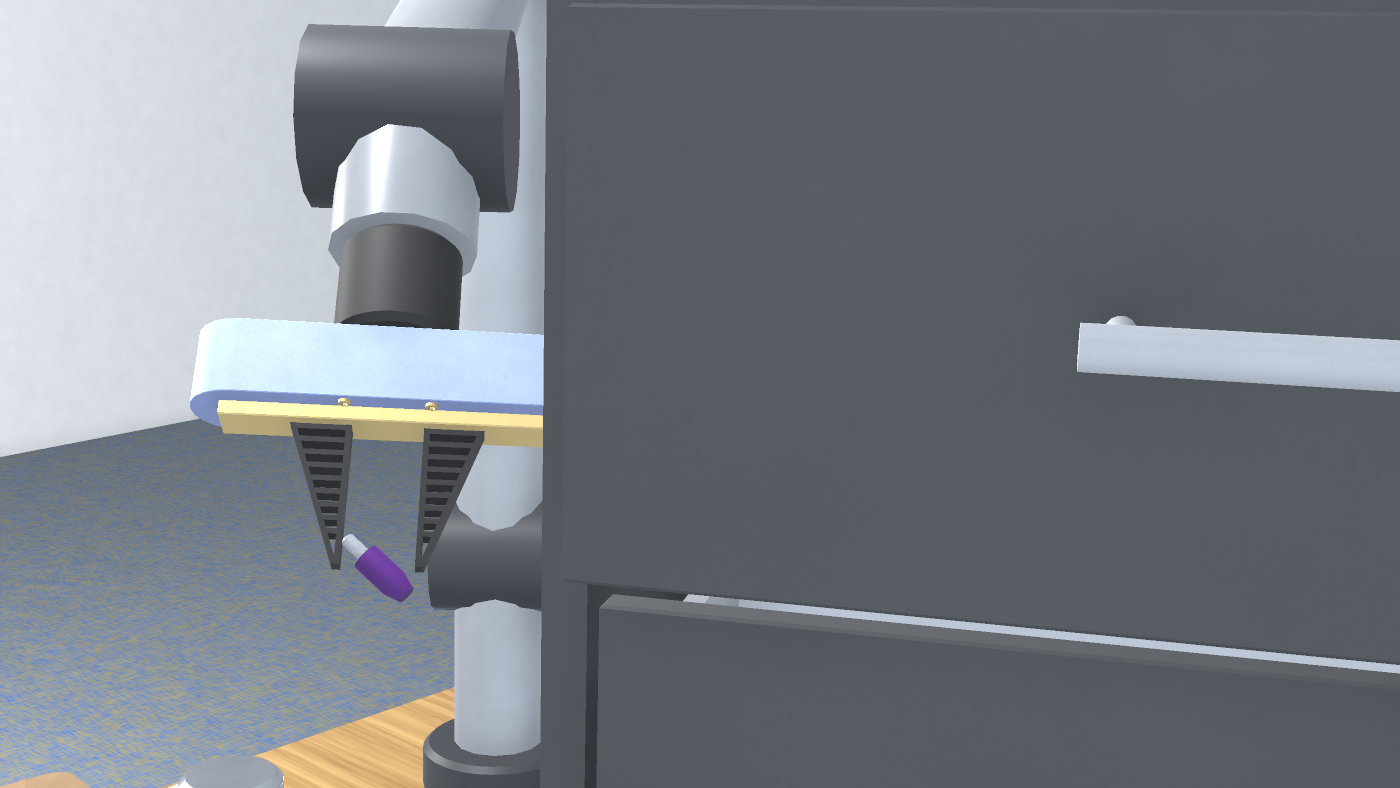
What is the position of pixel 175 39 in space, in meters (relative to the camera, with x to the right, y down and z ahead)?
(-1.735, -1.172, 5.026)

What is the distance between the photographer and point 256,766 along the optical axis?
0.800m

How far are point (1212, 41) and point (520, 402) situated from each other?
0.331 metres

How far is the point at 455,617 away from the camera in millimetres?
1064

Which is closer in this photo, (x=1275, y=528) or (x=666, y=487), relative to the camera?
(x=1275, y=528)

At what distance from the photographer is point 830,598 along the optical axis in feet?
1.285

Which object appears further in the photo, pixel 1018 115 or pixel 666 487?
pixel 666 487

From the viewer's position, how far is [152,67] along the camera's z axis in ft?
16.279

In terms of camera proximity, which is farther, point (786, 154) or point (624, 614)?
point (624, 614)

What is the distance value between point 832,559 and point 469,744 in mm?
732

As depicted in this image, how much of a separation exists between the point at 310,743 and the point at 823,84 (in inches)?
36.14

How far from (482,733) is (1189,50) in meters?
0.820

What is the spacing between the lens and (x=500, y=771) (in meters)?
1.041

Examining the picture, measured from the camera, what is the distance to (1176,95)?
1.154 feet

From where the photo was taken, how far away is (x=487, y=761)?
1.051 metres

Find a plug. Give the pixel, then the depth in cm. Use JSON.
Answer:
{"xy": [379, 569], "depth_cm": 57.9}

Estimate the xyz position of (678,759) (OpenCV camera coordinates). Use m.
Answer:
(-0.006, 0.108, 0.448)

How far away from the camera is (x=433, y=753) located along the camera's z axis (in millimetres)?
1064
